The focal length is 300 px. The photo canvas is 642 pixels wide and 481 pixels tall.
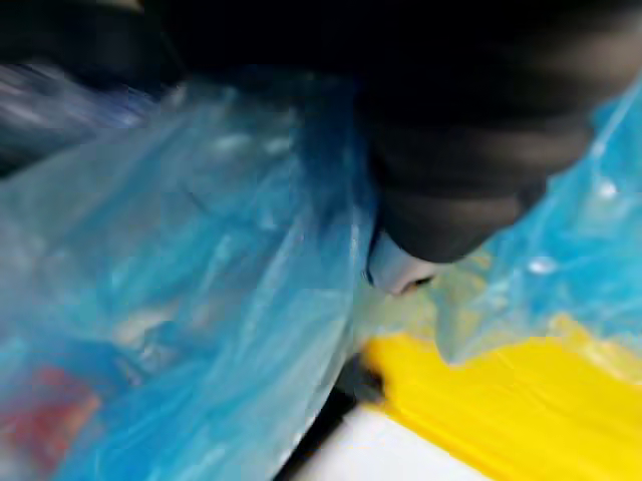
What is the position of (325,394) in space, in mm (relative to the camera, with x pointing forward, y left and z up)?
(116, 1, -56)

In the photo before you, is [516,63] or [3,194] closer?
[516,63]

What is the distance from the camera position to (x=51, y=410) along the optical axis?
0.10 meters

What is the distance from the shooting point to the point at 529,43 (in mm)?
48

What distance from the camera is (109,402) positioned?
99mm

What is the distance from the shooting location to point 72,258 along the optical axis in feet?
0.34

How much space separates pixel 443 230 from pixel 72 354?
0.12m

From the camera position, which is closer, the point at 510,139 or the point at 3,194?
the point at 510,139

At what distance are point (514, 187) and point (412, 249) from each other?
0.091 feet

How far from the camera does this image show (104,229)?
0.11 m

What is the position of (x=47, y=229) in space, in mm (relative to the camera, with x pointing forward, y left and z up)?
(104, 97, 6)

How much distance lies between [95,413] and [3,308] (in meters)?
0.05

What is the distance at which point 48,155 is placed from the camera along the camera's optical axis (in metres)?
0.11

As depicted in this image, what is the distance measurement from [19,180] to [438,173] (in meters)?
0.14

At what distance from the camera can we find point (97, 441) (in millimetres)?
94

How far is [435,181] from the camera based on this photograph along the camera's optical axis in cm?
7.2

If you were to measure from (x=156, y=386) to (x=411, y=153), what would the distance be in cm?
10.7

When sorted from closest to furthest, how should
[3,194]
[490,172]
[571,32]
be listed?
[571,32] → [490,172] → [3,194]

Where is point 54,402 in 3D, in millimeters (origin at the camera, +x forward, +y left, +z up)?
(96, 88, -49)

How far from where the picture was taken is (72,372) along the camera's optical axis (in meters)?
0.10

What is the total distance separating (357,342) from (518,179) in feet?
0.28

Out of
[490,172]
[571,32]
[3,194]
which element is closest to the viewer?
[571,32]

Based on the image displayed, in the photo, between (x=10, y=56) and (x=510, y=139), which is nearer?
(x=510, y=139)
